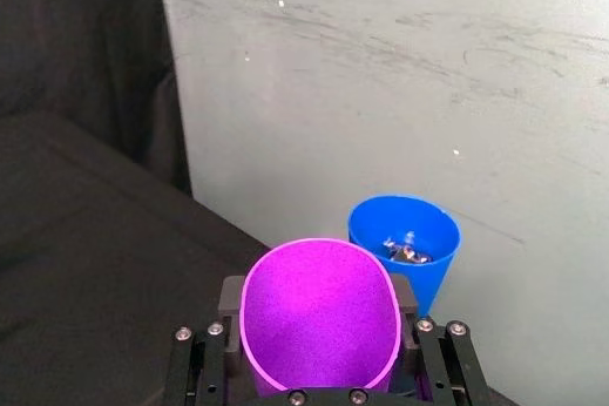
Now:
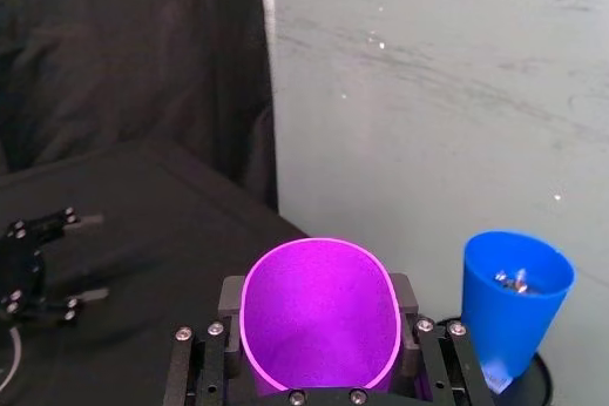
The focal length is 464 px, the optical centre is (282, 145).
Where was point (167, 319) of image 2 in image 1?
[42, 318]
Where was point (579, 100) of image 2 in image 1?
[472, 53]
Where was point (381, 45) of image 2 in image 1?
[281, 2]
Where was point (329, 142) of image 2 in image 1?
[235, 109]
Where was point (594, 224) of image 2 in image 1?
[489, 177]
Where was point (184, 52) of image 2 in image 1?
[65, 15]
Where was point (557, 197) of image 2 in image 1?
[456, 152]
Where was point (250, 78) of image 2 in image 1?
[147, 43]
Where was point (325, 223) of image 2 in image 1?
[238, 193]
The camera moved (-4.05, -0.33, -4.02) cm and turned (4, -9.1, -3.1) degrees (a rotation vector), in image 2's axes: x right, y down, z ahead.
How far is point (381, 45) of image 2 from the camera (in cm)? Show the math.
Match in image 1: (281, 2)
Lens distortion: small
Without the rotation = (281, 2) rotated by (-4, 9.1, 3.1) degrees = (361, 37)
Disparity in x = 361 − 381 = -20 px
Pixels from centre = 361 − 282 = 79 px
Depth = (focal length × move right − pixels from centre × move ahead) / disparity = (464 × (-4.05) − 79 × (-4.02)) / (-20) = (-1879.2 − (-317.58)) / (-20) = -1561.62 / (-20) = 78.1 cm
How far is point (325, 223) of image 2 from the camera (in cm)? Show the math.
Match in image 1: (238, 193)
Lens distortion: small
Without the rotation = (238, 193) rotated by (-4, 9.1, 3.1) degrees = (308, 225)
Disparity in x = 308 − 325 = -17 px
Pixels from centre = 308 − 282 = 26 px
Depth = (focal length × move right − pixels from centre × move ahead) / disparity = (464 × (-4.05) − 26 × (-4.02)) / (-17) = (-1879.2 − (-104.52)) / (-17) = -1774.68 / (-17) = 104.4 cm
